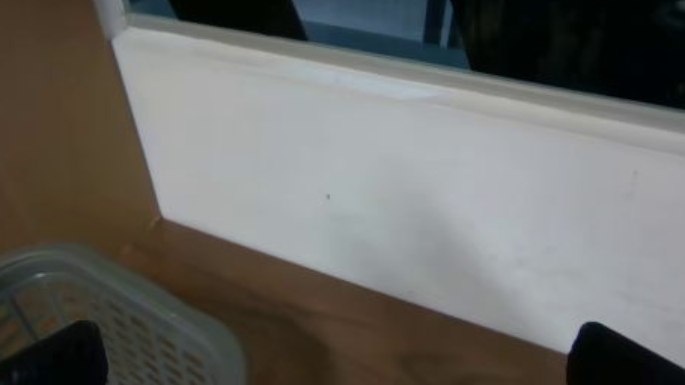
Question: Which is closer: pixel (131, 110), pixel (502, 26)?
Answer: pixel (502, 26)

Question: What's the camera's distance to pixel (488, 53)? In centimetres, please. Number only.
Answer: 55.6

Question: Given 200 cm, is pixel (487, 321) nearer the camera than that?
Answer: yes

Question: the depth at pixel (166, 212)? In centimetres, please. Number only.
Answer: 90.9

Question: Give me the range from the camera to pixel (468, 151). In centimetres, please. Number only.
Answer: 58.0

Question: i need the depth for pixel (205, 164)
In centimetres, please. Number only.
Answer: 78.5

